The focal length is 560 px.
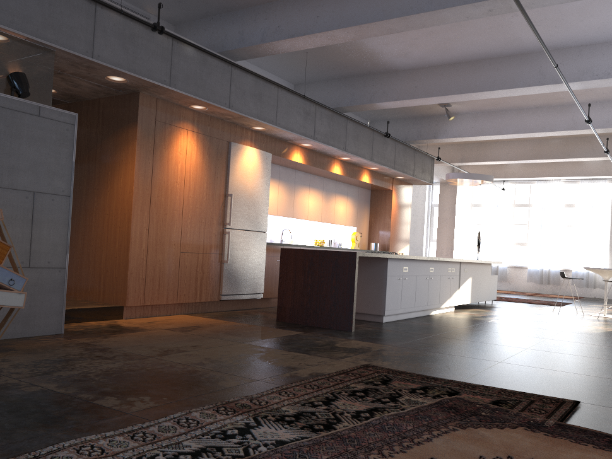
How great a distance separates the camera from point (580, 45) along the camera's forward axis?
7.59m

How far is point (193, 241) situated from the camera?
7544 millimetres

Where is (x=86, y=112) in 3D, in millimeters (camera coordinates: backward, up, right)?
(-7329, 1500, -2813)

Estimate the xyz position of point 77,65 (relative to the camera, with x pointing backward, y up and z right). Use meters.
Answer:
(-5.90, 1.69, -2.35)

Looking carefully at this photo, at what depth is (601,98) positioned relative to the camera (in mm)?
9828

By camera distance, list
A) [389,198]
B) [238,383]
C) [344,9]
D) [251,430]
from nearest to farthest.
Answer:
[251,430] → [238,383] → [344,9] → [389,198]

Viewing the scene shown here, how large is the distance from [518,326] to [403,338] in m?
2.72

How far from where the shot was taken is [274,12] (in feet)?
22.7

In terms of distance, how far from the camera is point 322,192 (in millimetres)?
11151

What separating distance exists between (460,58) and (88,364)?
267 inches

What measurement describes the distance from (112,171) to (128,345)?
272cm

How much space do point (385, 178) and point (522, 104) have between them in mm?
3175

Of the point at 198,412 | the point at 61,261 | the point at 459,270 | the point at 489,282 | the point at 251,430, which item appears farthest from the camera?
the point at 489,282

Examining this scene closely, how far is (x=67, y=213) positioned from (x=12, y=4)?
189 cm

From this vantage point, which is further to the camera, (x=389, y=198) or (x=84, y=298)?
(x=389, y=198)

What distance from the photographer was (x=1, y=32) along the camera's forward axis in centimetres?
507

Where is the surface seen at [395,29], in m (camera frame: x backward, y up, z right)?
(-6.29, 2.24, 1.00)

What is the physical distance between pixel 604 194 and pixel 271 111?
44.8 feet

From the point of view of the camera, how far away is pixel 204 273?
7.73 meters

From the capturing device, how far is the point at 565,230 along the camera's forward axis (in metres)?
18.1

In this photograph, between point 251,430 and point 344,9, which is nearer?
point 251,430

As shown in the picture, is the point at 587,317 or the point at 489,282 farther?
the point at 489,282

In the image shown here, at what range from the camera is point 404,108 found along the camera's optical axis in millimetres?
11425
